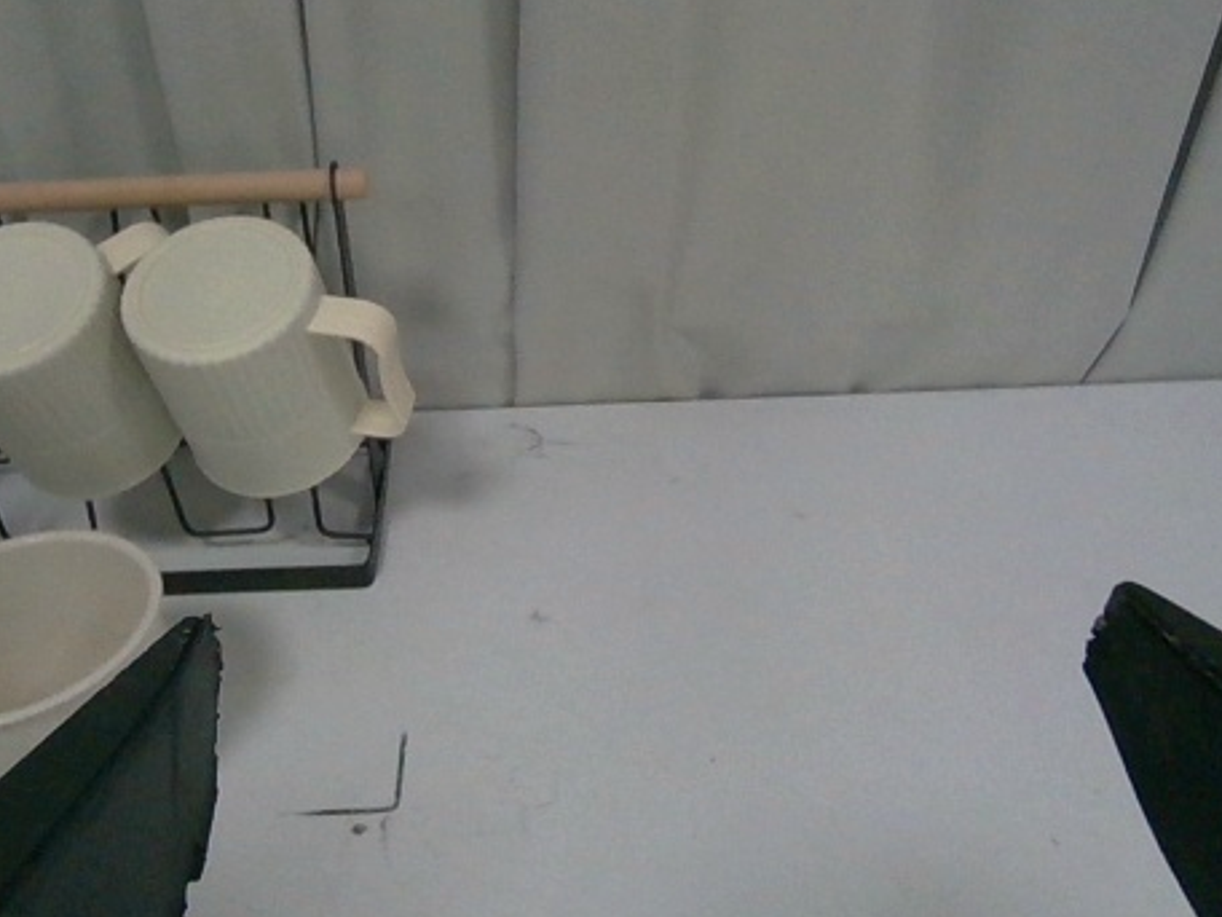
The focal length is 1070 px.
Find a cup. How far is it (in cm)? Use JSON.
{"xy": [242, 341], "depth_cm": 39.5}
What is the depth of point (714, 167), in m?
0.53
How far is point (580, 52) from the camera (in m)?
0.49
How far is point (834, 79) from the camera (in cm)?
50.7
